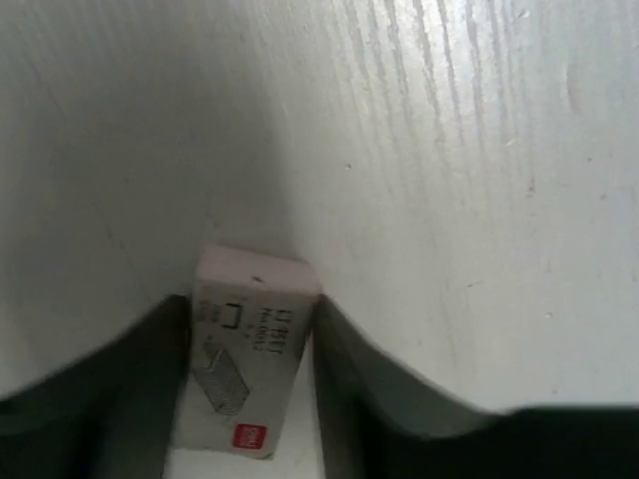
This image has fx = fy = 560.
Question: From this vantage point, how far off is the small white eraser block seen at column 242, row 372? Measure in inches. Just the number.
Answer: 6

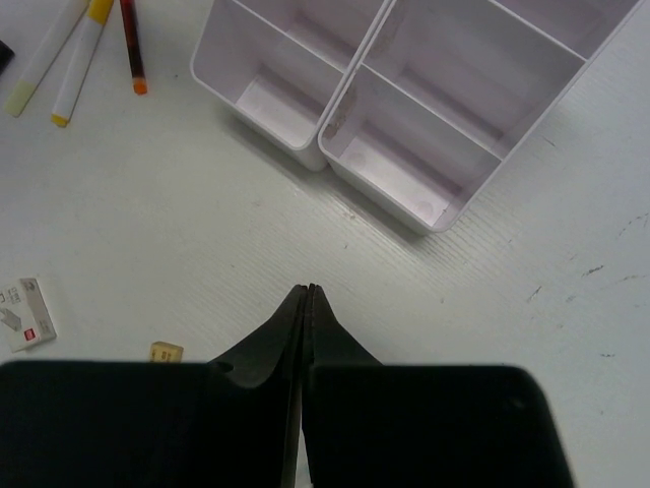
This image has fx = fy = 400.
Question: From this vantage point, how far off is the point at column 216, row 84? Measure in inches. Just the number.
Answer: 11

